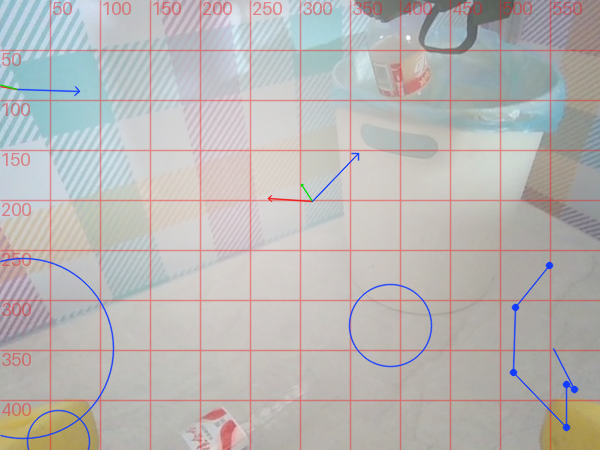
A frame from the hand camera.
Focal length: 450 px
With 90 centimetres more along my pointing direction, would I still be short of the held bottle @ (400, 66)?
no
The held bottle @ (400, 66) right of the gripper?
yes
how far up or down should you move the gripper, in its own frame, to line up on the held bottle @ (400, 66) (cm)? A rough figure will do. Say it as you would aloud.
up five centimetres
